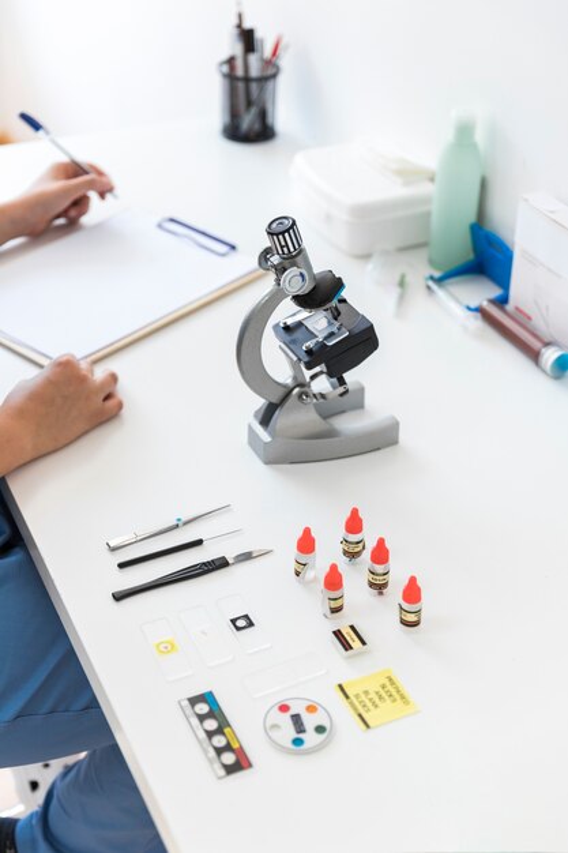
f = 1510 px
Q: Estimate the actual length of the white plastic container.
A: Maybe 0.16 m.
Q: Is the microscope the larger one, or is the green plastic bottle seen at (455, 196)?
A: The microscope is the larger one.
Q: How long is the white plastic lid seen at (357, 184), as best you can tell?
A: Looks like 0.15 m.
Q: Not the pixel distance, the real one: how far is the black handled tool seen at (190, 572) from the pen in hand seen at (56, 145)?
A: That's roughly 0.69 m.
Q: Need to know how long the black handled tool seen at (190, 572) is before moving on.
A: 0.13 m end to end.
Q: Of the microscope and the green plastic bottle seen at (455, 196), which sits deeper in the scene?
A: The green plastic bottle, I'd say.
Q: Who is nearer to the camera, the black handled tool seen at (190, 572) or the white plastic lid seen at (357, 184)?
A: The nearer one is the black handled tool.
Q: How long is the pen in hand seen at (56, 145), as best you can tell?
A: Probably 0.14 m.
